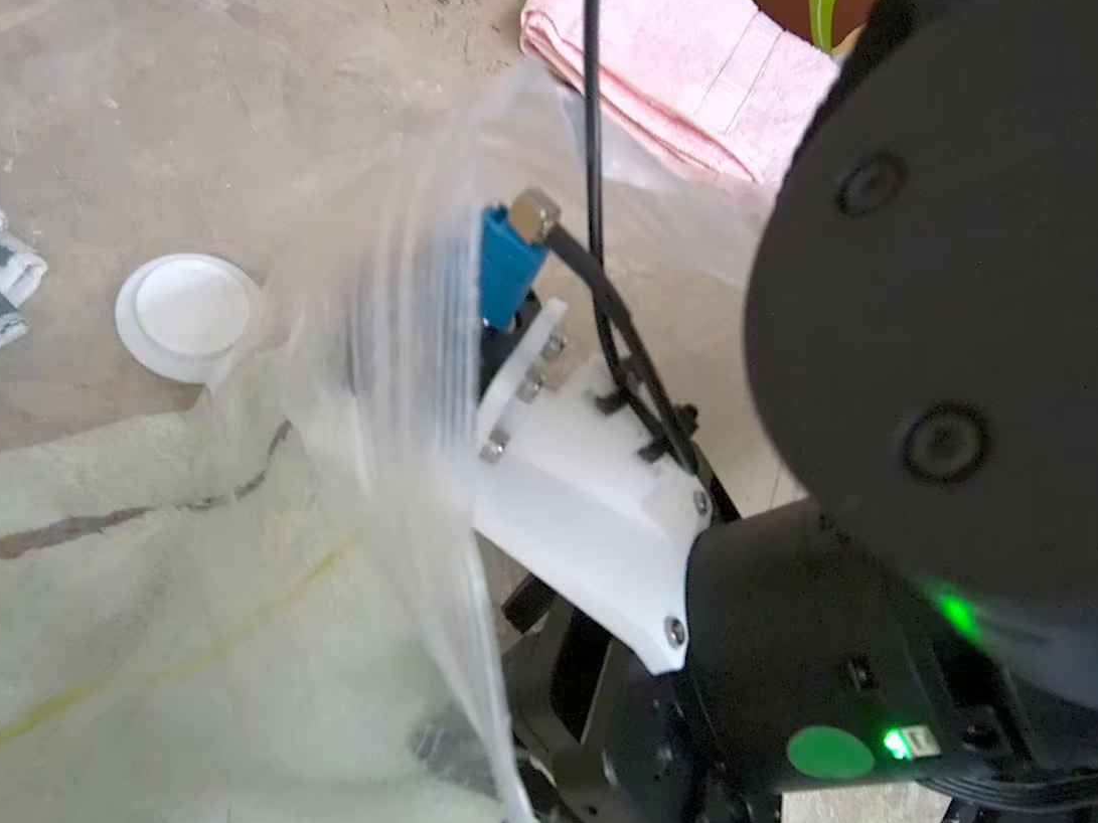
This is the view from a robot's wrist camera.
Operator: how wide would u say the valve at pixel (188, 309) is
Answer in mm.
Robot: 53
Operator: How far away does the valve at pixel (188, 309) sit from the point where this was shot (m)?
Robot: 0.285
